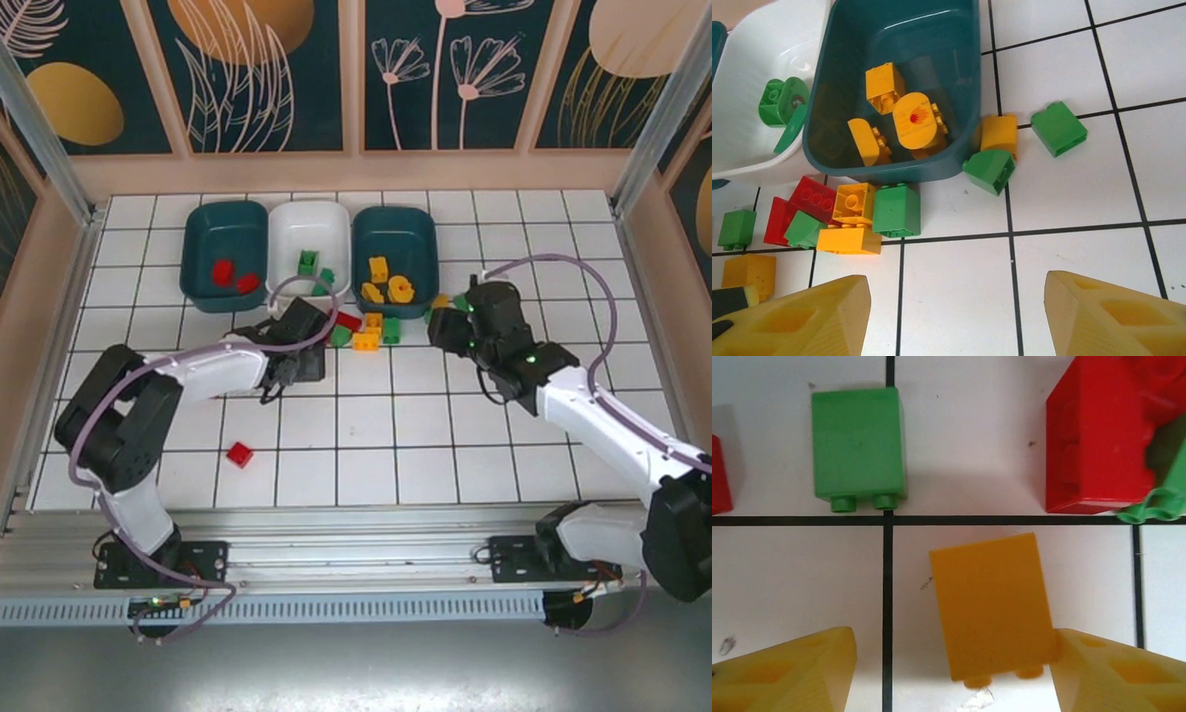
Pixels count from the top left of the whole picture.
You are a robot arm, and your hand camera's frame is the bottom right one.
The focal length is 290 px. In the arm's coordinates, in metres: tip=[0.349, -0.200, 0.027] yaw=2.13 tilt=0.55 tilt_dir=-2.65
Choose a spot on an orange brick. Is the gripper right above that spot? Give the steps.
Orange brick: pixel (989, 604)
Where the gripper would land: (952, 642)
Gap right in the picture ≈ 0.011 m
Gap up in the picture ≈ 0.013 m
Picture right, in the arm's axes = (cos(yaw), sin(yaw)) = (cos(2.13), sin(2.13)) = (-0.531, 0.848)
Picture up, in the arm's axes = (-sin(yaw), cos(yaw)) = (-0.848, -0.531)
Move = gap right * picture right + gap up * picture up = 0.011 * (-0.531, 0.848) + 0.013 * (-0.848, -0.531) = (-0.017, 0.002) m
New position = tip + move = (0.349, -0.200) + (-0.017, 0.002) = (0.332, -0.198) m
Distance to move = sqrt((-0.017)^2 + 0.002^2) = 0.017 m
Lined up (within 0.02 m)? 0.017 < 0.02, so yes
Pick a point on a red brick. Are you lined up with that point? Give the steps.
Red brick: pixel (1097, 445)
Where the gripper would land: (952, 642)
Gap right in the picture ≈ 0.043 m
Gap up in the picture ≈ 0.060 m
Picture right, in the arm's axes = (cos(yaw), sin(yaw)) = (cos(2.13), sin(2.13)) = (-0.531, 0.848)
Picture up, in the arm's axes = (-sin(yaw), cos(yaw)) = (-0.848, -0.531)
Move = gap right * picture right + gap up * picture up = 0.043 * (-0.531, 0.848) + 0.060 * (-0.848, -0.531) = (-0.074, 0.005) m
New position = tip + move = (0.349, -0.200) + (-0.074, 0.005) = (0.275, -0.195) m
Distance to move = sqrt((-0.074)^2 + 0.005^2) = 0.074 m
Lined up (within 0.02 m)? 0.074 >= 0.02, so no
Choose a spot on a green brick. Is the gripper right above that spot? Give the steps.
Green brick: pixel (858, 445)
Where the gripper would land: (952, 642)
Gap right in the picture ≈ -0.033 m
Gap up in the picture ≈ 0.066 m
Picture right, in the arm's axes = (cos(yaw), sin(yaw)) = (cos(2.13), sin(2.13)) = (-0.531, 0.848)
Picture up, in the arm's axes = (-sin(yaw), cos(yaw)) = (-0.848, -0.531)
Move = gap right * picture right + gap up * picture up = -0.033 * (-0.531, 0.848) + 0.066 * (-0.848, -0.531) = (-0.038, -0.063) m
New position = tip + move = (0.349, -0.200) + (-0.038, -0.063) = (0.311, -0.263) m
Distance to move = sqrt((-0.038)^2 + (-0.063)^2) = 0.074 m
Lined up (within 0.02 m)? 0.074 >= 0.02, so no
